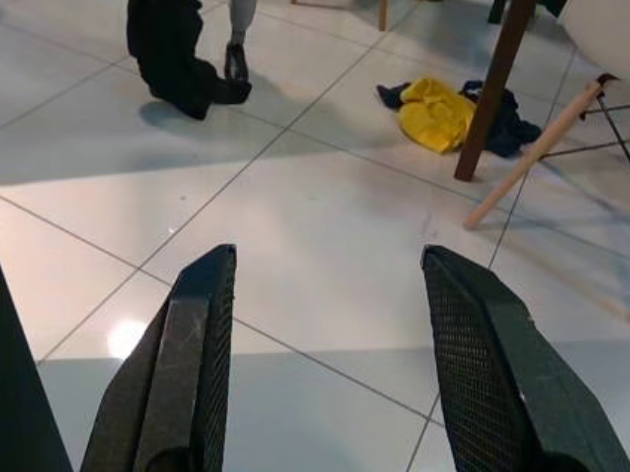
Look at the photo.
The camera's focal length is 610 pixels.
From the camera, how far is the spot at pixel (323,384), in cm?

Approximately 92.8 cm.

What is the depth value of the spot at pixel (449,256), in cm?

I'd say 10.3 cm.

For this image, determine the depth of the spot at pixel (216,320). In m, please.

Depth: 0.086 m.

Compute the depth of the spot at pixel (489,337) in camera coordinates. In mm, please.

83 mm from the camera.

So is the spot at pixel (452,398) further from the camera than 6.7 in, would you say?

no

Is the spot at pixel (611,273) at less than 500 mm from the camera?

no

